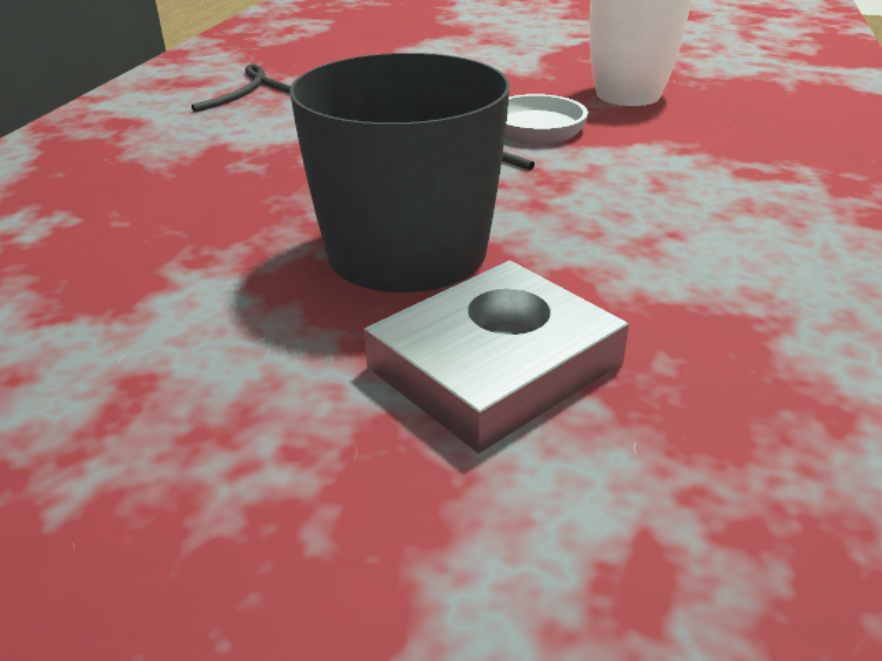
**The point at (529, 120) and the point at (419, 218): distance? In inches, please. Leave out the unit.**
8

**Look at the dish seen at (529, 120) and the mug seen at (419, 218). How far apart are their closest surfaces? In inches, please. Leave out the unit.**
2

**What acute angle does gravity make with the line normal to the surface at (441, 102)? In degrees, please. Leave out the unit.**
85

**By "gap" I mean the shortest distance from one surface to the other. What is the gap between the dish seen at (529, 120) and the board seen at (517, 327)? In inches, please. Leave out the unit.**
6

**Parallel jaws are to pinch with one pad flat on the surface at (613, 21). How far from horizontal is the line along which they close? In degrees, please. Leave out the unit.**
3

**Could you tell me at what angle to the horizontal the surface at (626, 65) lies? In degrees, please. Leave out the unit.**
81

